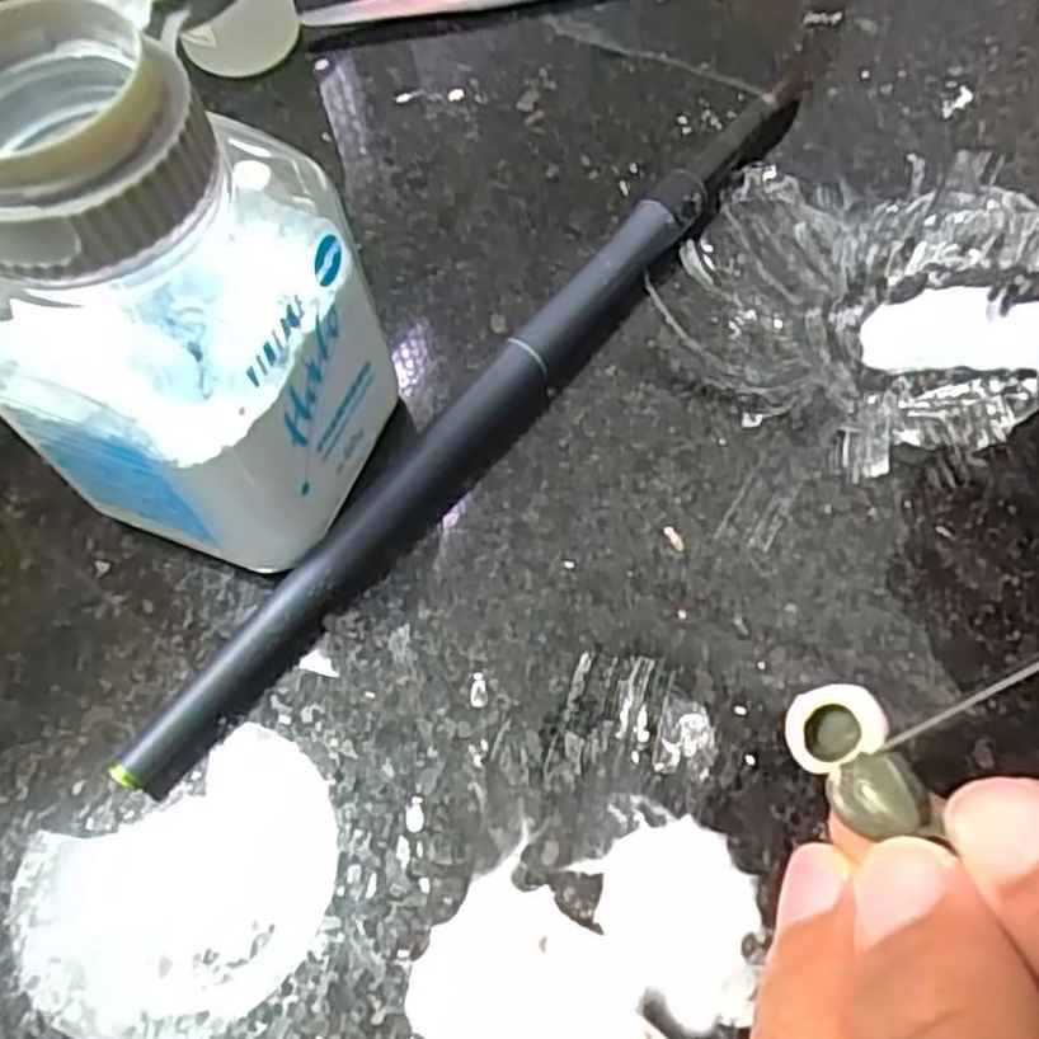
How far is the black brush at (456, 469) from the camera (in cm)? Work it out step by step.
Edges: (800, 88), (135, 786)
True span parallel to the image plane ~ 15.3 cm
Span in pixels = sqrt((800 - 135)**2 + (786 - 88)**2) = 964 px
Focal length ~ 960 px
Depth = focal length * true span / span in pixels = 960 * 15.3 / 964 = 15.2 cm
